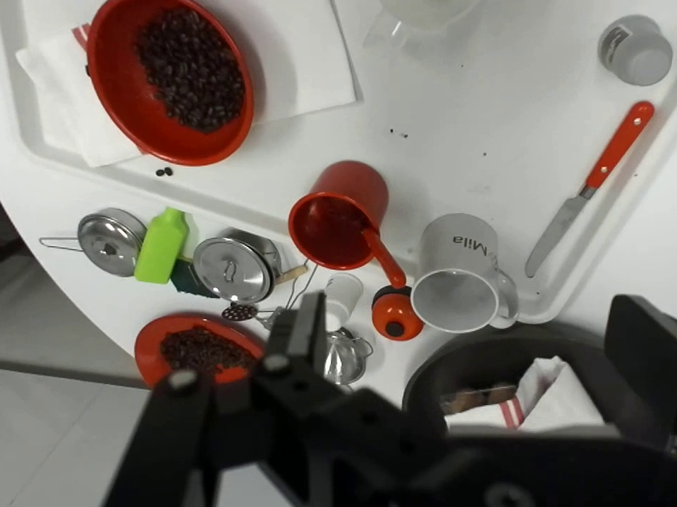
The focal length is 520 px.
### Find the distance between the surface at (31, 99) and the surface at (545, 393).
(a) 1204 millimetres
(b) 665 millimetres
(b)

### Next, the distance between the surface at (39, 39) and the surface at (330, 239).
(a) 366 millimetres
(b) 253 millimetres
(a)

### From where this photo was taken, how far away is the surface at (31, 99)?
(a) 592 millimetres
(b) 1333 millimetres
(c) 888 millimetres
(a)

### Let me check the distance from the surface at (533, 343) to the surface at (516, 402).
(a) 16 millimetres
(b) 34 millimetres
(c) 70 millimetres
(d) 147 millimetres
(c)

